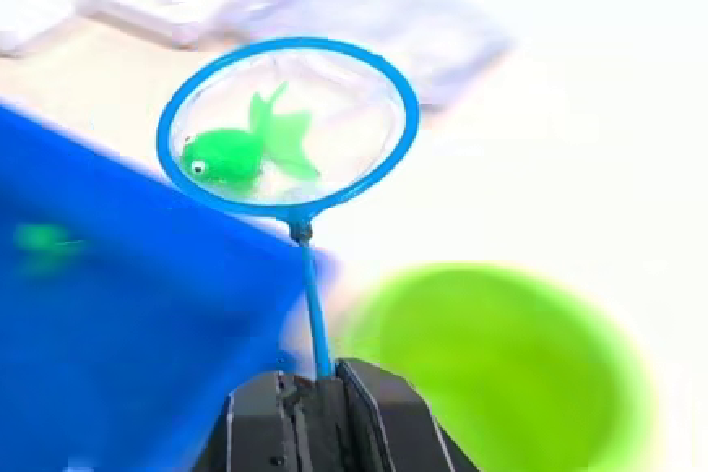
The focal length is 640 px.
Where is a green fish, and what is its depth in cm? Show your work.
Pixel: (223, 158)
Edges: (182, 154), (308, 129)
Size in the image = √((308 − 182)² + (154 − 129)²) = 128 px
True size ≈ 3.7 cm
Depth = focal length × true size ÷ size in the image = 640 × 3.7 ÷ 128 = 18.5 cm
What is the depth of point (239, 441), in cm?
6.9
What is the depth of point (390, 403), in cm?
7.4
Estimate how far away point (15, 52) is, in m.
0.500
